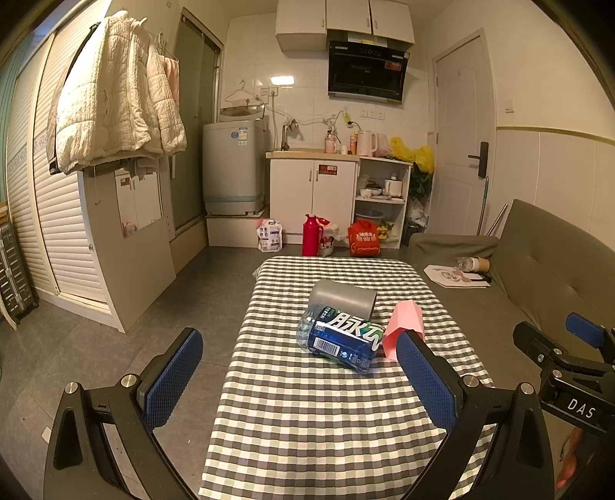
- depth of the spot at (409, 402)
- 0.24 meters.
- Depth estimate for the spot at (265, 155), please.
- 1.90 meters.
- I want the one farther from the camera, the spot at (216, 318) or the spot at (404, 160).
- The spot at (404, 160).
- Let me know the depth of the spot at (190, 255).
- 1.75 meters.
